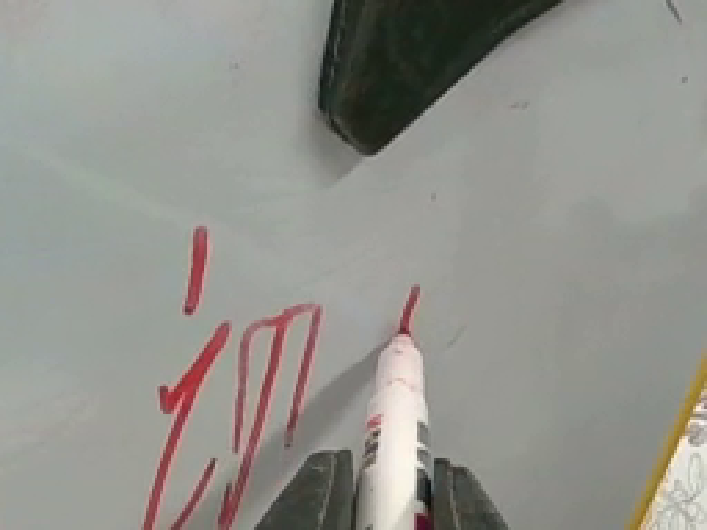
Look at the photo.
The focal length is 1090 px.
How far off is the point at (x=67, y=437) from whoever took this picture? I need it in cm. ~17.1 cm.
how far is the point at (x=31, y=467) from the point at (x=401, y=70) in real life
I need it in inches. ~3.3 in.
